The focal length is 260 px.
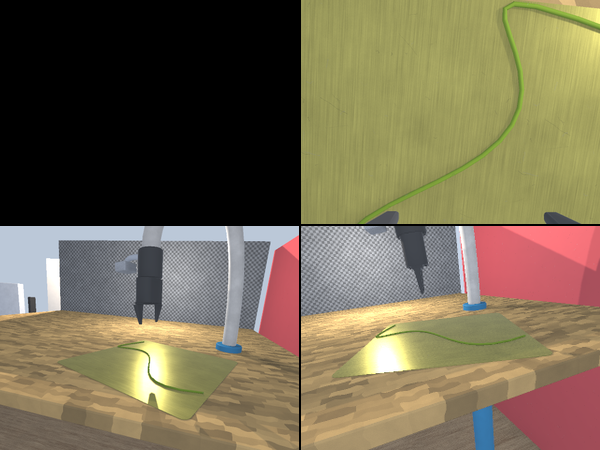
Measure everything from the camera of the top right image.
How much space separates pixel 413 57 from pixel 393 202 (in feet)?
0.444

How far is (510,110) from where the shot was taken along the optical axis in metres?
0.233

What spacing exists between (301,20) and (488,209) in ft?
0.790

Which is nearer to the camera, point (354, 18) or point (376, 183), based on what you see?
point (354, 18)

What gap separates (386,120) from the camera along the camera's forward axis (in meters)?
0.234

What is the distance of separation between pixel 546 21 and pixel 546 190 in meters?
0.156

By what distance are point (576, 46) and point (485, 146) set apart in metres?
0.120

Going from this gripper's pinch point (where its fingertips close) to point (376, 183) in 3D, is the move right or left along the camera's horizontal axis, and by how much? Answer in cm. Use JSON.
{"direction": "left", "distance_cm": 8.1}

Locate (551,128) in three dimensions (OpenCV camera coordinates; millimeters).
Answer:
(93, 15, 235)

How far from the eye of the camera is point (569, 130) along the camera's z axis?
0.236 meters

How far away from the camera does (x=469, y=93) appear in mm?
231

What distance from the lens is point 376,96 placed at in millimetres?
231

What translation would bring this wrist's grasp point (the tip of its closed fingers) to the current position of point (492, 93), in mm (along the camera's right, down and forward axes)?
(27, -73, 93)

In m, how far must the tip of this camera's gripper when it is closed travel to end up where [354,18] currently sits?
0.187

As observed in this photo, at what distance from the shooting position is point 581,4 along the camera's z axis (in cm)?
22.2

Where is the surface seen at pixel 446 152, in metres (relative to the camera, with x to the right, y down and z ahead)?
(-0.004, 0.037, 0.238)

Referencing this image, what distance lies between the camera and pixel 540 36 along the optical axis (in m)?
0.224

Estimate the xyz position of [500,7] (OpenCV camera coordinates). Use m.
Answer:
(0.043, -0.090, 0.221)

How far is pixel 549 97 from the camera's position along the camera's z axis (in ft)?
0.760

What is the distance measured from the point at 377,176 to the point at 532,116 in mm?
155

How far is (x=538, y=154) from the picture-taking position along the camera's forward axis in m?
0.239

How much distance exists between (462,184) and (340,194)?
0.116m
